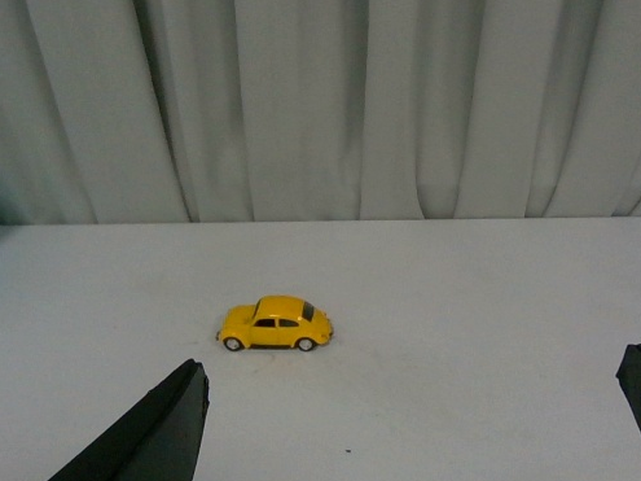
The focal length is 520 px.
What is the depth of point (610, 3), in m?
0.517
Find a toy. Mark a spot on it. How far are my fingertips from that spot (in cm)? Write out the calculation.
Where the fingertips would meet: at (390, 363), depth ≈ 10.0 cm
Toy: at (281, 319), depth ≈ 45.8 cm
Forward = object depth − fingertip depth = 45.8 − 10.0 = 35.8 cm
Right of the fingertips ≈ -6.9 cm
Down from the fingertips ≈ 4.1 cm
Total distance = √(forward² + right² + down²) = √(35.8² + (-6.9)² + 4.1²) = 36.7 cm
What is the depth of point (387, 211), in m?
0.649
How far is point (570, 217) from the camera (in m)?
0.674
